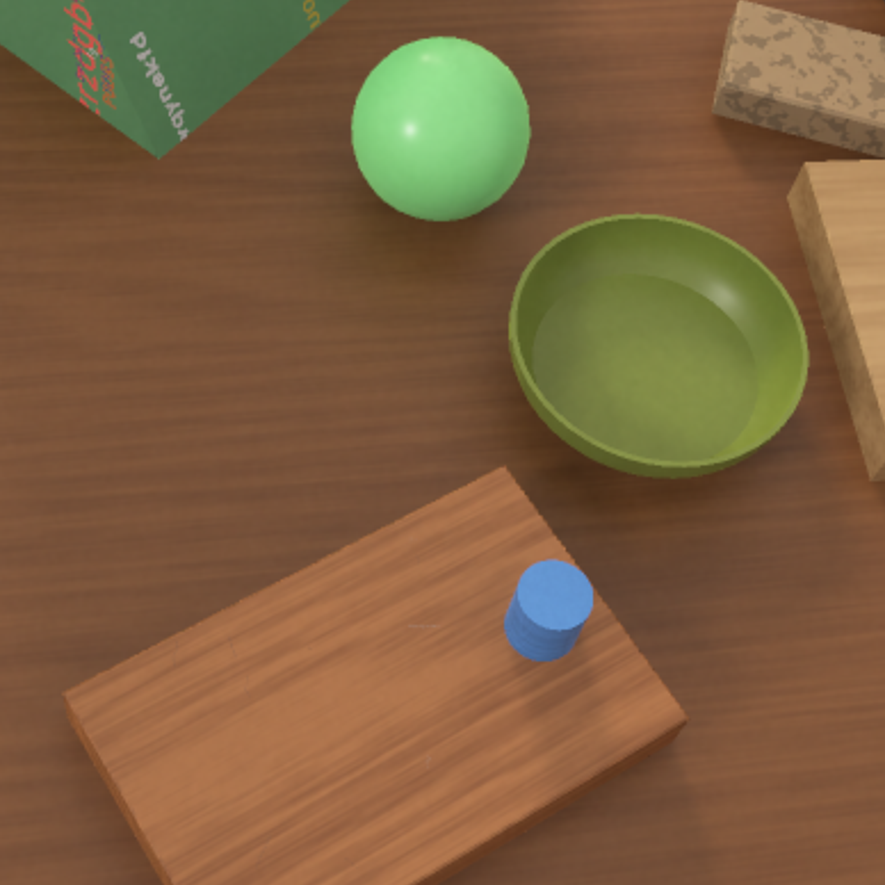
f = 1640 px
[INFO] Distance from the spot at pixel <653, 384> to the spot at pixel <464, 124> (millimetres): 66
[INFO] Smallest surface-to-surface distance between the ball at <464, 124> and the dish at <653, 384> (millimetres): 15
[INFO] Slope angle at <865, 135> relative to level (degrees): 89
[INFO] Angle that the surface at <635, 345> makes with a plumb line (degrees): 90
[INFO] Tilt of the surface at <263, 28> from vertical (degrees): 31
